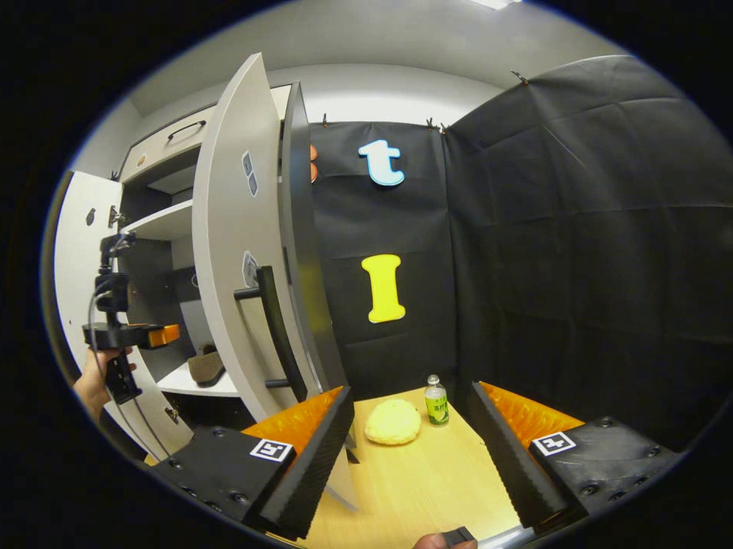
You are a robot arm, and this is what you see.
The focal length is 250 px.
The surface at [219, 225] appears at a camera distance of 17.3 centimetres.
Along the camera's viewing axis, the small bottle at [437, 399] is 57.6 centimetres out.
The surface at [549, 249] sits 58.4 centimetres from the camera.
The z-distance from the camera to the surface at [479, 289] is 95.1 centimetres.
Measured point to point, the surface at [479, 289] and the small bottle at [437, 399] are 57.5 centimetres apart.
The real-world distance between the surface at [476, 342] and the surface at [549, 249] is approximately 60.0 centimetres.
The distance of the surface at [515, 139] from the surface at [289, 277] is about 85.6 centimetres.
